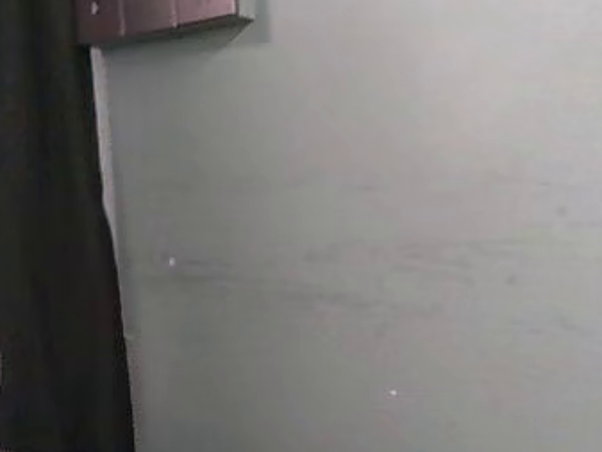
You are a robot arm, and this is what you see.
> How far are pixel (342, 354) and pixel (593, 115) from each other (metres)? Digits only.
0.371
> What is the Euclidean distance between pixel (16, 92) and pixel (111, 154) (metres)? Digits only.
0.145
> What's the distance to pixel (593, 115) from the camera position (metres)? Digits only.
0.663
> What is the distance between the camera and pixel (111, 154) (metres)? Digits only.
0.980
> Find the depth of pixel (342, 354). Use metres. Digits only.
0.819
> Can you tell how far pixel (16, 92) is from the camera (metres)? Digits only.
0.913
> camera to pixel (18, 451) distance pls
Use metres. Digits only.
0.924
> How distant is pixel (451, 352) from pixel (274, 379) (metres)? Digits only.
0.235
